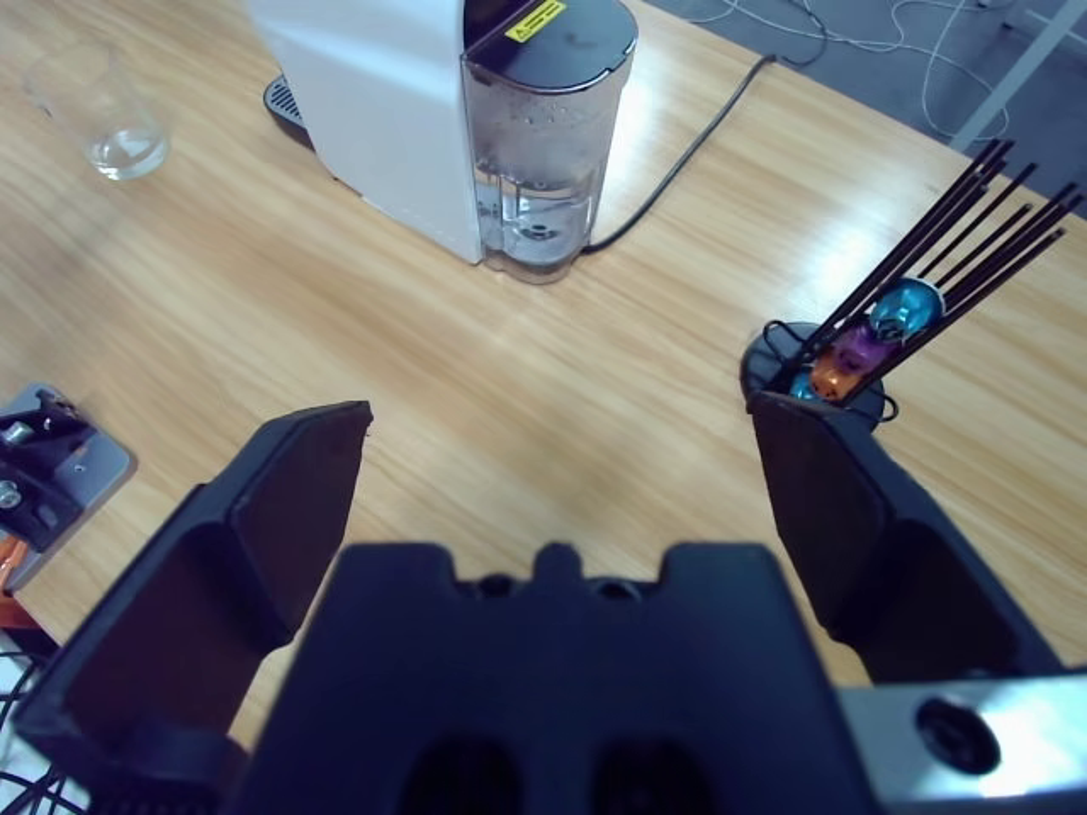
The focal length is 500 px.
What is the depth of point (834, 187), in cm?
48.4
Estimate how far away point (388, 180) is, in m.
0.40
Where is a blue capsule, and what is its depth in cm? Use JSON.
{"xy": [911, 306], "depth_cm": 26.4}
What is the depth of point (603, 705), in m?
0.04
